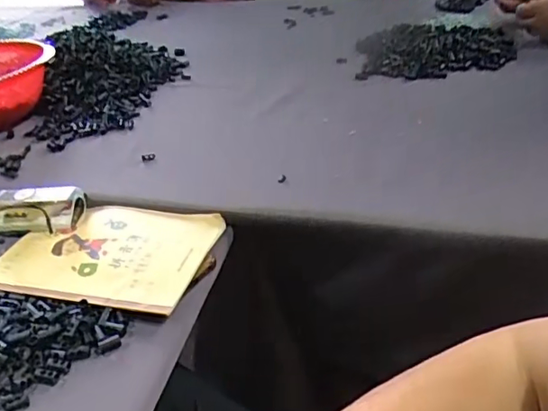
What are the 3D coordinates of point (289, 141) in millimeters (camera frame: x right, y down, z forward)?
(20, -82, 720)

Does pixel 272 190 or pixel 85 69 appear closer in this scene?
pixel 272 190

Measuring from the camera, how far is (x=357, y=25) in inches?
47.17

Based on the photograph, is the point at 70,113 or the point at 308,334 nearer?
the point at 308,334

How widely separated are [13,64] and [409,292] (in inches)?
29.90

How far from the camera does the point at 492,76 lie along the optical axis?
34.60 inches

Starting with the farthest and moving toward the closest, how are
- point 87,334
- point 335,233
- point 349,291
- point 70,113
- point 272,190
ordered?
point 70,113 → point 272,190 → point 349,291 → point 335,233 → point 87,334

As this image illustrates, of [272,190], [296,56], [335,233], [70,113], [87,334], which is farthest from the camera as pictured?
[296,56]

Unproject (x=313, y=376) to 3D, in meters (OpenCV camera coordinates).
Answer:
(0.049, 0.215, 0.710)

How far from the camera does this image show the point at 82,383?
0.421 metres

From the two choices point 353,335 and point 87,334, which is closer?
point 87,334

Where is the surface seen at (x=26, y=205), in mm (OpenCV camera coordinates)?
(-274, 1, 596)

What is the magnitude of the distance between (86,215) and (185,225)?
0.418 ft

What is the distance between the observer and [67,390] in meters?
0.416

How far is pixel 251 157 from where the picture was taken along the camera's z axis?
2.314ft

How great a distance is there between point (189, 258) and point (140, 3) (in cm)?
117.6

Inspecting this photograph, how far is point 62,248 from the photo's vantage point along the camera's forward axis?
1.822ft

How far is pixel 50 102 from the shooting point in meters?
0.827

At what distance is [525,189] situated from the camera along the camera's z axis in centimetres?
77.6

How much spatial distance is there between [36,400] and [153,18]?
1.111 m

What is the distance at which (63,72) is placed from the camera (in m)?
0.868

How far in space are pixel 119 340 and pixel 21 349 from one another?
79mm

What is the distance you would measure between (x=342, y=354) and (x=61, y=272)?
0.347m
